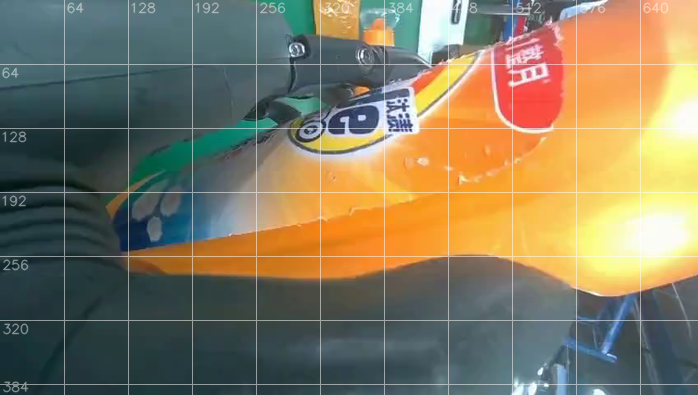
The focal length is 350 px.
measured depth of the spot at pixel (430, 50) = 39 inches.
